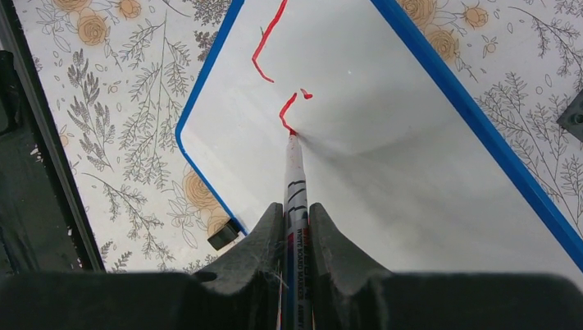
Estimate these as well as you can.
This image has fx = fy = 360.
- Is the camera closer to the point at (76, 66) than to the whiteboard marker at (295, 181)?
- nope
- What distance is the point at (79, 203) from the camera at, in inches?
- I'd estimate 12.8 in.
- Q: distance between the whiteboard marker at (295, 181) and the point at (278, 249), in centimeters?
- Around 5.8 cm, point to point.
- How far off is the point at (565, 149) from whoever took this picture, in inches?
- 11.8 in, roughly.
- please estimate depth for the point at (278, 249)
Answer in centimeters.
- About 10.1 cm from the camera.
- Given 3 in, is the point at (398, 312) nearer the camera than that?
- yep
